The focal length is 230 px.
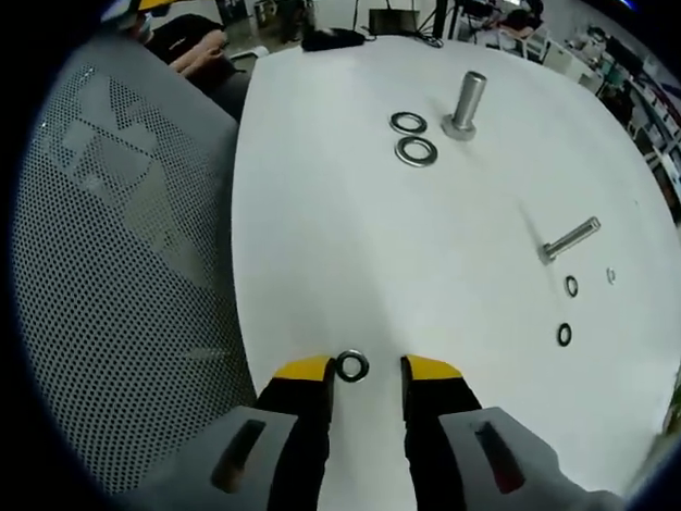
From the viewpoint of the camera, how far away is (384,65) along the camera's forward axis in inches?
9.40

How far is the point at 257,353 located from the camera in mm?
132

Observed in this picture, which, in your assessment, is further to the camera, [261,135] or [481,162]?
[261,135]

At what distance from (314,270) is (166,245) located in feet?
0.376

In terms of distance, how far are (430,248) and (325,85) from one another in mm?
234

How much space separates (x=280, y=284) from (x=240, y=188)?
0.309ft

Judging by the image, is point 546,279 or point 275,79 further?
point 275,79

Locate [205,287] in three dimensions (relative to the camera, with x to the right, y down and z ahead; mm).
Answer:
(-106, 25, 156)

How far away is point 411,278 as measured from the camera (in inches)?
5.41

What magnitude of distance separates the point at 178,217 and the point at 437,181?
207mm

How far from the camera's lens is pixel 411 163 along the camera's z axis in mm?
166

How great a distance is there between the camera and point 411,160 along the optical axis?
16.6cm

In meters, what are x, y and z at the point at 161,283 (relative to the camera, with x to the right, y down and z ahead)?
(-0.123, 0.018, 0.121)

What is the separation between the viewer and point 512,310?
4.76 inches

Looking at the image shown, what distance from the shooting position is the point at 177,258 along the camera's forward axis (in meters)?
0.141

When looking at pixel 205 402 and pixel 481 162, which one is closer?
pixel 205 402

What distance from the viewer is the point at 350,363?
0.124 m

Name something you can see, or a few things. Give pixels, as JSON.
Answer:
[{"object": "grey mesh chair", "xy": [124, 258]}]
